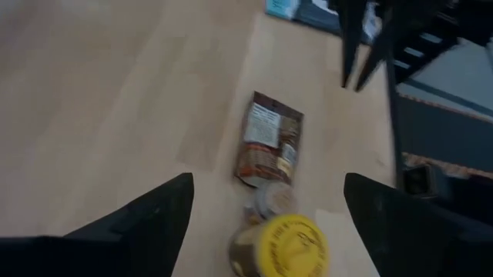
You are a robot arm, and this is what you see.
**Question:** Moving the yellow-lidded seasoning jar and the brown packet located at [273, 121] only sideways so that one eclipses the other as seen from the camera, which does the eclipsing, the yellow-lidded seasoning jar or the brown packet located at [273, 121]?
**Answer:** the yellow-lidded seasoning jar

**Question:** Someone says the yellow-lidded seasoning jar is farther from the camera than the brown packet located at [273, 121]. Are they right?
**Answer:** no

